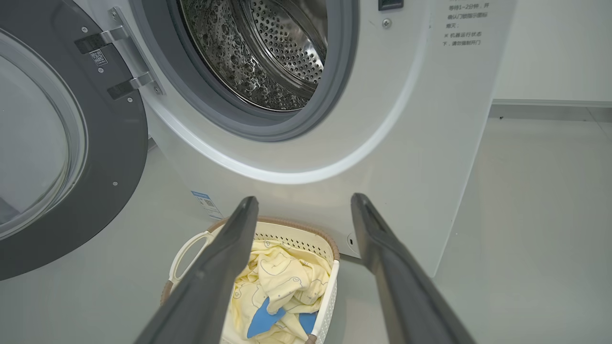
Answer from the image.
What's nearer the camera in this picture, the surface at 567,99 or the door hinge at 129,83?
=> door hinge at 129,83
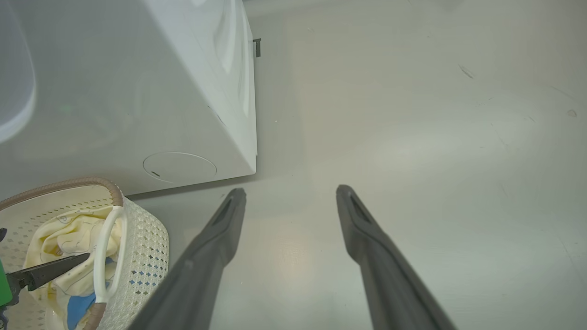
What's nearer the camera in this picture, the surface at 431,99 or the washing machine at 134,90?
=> washing machine at 134,90
